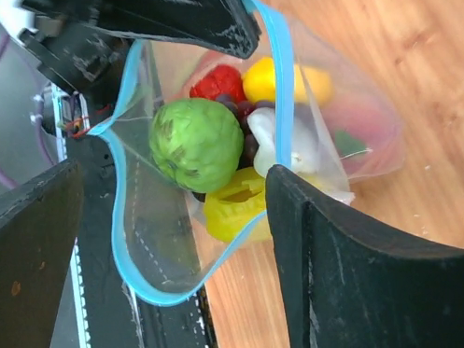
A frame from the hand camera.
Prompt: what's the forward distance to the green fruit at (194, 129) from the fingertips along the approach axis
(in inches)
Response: approx. 3.6in

